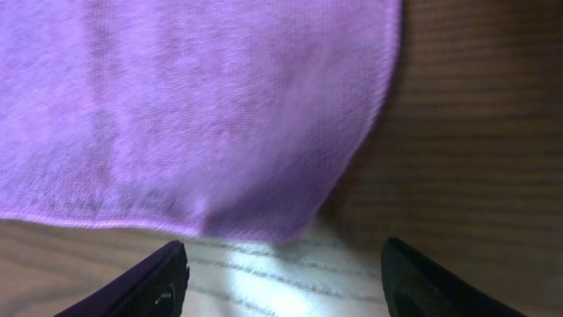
Operator: How far into the scene is point <341, 127>, counting from the camera?
[A] 2.4 inches
[B] 4.3 inches
[C] 1.3 inches
[D] 8.0 inches
Robot: B
Operator: What's the range from the camera to point <218, 84>?
[A] 1.3 inches
[B] 2.5 inches
[C] 4.8 inches
[D] 0.7 inches
Robot: C
Operator: Can you tell how far point <477, 108> is from the camera?
[A] 3.9 inches
[B] 6.8 inches
[C] 2.2 inches
[D] 1.2 inches
Robot: A
Operator: what is the distance from camera to point <198, 208> minus the distance to point <534, 219>
[A] 1.9 inches
[B] 2.8 inches
[C] 4.0 inches
[D] 1.3 inches
Robot: D
Operator: What's the camera depth reading for point <451, 169>?
[A] 11.1 inches
[B] 4.0 inches
[C] 6.7 inches
Robot: B
Operator: Tell me how far into the scene point <303, 284> sits, measured from the camera.
[A] 4.6 inches
[B] 2.9 inches
[C] 1.9 inches
[D] 1.2 inches
Robot: A
